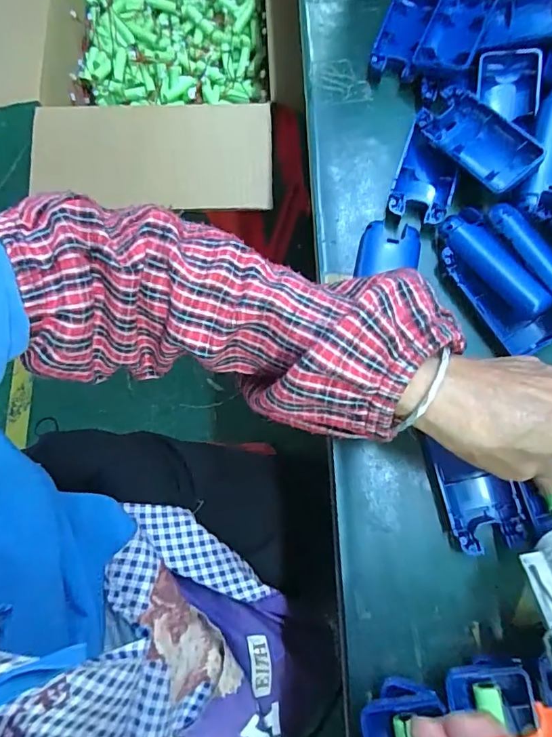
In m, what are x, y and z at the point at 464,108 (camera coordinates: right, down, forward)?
(0.138, -0.190, 0.328)

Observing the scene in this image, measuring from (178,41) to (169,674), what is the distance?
30.27 inches

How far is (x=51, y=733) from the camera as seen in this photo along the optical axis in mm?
255

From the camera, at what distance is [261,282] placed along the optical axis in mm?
251

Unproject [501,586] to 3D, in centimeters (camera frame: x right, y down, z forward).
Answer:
(13.8, 13.2, 28.6)

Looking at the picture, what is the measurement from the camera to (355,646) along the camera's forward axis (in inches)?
10.98

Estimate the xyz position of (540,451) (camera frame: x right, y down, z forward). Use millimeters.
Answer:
(128, 40, 224)

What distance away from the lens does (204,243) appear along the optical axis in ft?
0.876

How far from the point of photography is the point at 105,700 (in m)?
0.269

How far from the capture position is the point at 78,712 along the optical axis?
260 mm

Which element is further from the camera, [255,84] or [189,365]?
[189,365]

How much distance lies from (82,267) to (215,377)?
80.8cm

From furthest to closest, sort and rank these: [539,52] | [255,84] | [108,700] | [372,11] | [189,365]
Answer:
[189,365] → [255,84] → [372,11] → [539,52] → [108,700]

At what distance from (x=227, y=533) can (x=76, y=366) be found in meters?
0.230

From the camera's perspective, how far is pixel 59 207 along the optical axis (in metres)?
0.238

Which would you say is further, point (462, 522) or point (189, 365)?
point (189, 365)

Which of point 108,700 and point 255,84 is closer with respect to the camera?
point 108,700

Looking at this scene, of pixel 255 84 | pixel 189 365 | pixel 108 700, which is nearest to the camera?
pixel 108 700

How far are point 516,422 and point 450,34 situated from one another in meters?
0.309

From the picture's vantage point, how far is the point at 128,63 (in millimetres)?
642

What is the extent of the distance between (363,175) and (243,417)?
750 mm

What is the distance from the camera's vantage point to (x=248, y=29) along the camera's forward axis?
64.0 cm

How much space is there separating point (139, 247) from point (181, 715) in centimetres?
35.1
